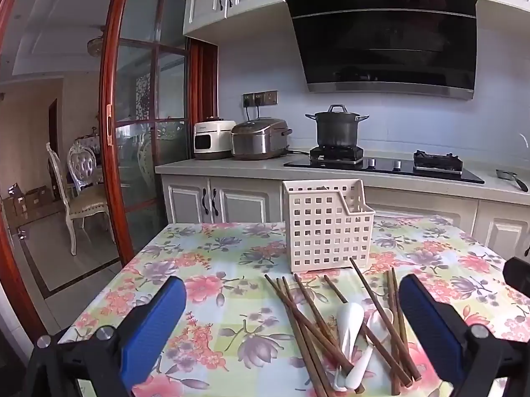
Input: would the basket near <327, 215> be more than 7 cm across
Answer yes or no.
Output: yes
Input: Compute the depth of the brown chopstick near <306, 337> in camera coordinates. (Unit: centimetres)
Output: around 28.6 cm
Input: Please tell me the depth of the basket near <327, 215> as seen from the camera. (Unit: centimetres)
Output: around 41.0 cm
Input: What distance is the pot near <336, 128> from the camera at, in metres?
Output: around 1.075 m
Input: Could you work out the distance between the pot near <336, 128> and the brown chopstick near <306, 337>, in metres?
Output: around 0.950 m
